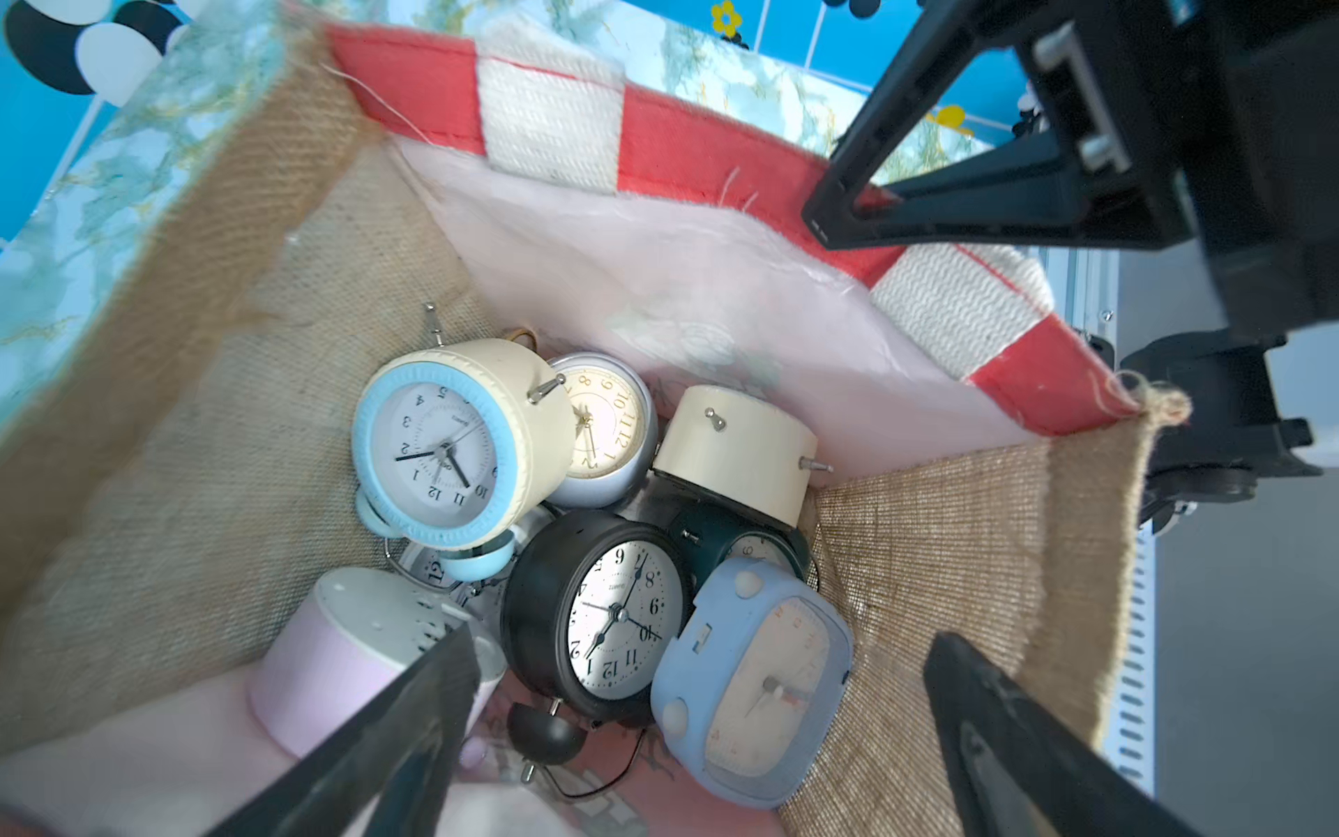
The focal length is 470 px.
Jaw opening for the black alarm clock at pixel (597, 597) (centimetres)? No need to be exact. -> about 9 centimetres
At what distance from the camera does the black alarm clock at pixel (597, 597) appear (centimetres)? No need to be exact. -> about 22 centimetres
